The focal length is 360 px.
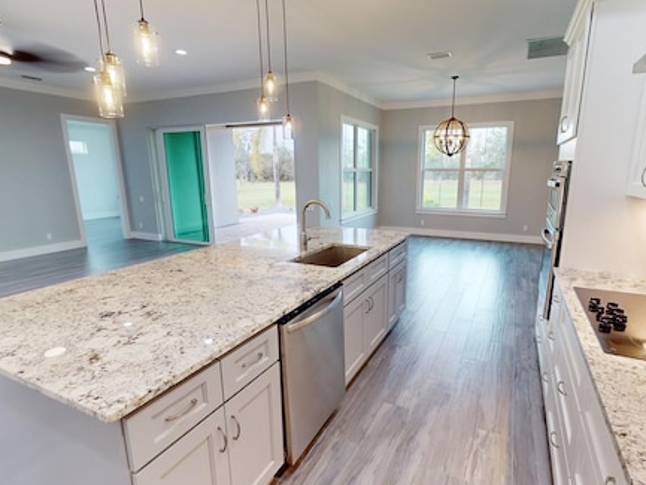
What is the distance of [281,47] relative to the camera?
396 centimetres

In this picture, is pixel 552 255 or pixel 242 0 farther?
pixel 242 0

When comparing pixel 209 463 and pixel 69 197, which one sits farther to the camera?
pixel 69 197

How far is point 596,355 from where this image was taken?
1.09m

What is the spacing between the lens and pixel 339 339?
202 centimetres

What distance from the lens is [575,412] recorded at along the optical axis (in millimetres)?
1190

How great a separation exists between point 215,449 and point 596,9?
271 centimetres

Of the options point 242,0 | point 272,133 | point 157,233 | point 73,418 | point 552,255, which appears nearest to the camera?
point 73,418

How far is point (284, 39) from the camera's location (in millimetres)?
3735

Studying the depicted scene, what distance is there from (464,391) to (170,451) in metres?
1.92

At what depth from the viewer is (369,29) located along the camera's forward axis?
3.39m

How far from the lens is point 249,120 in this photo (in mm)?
5736

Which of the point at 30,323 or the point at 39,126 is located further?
the point at 39,126

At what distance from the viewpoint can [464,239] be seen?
276 inches

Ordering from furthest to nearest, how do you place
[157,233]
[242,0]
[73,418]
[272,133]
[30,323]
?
[272,133]
[157,233]
[242,0]
[30,323]
[73,418]

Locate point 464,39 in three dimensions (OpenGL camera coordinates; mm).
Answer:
(1479, 2090, -3595)

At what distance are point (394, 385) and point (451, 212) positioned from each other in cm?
544

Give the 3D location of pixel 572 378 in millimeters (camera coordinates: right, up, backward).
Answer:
(966, -525, -1293)

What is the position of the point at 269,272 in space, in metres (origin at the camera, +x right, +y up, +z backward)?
(-0.29, -0.17, -2.06)

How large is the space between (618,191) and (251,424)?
7.21 ft

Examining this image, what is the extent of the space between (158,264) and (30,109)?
5.67 meters

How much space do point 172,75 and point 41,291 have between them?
4398mm

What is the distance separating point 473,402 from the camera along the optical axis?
7.33 feet
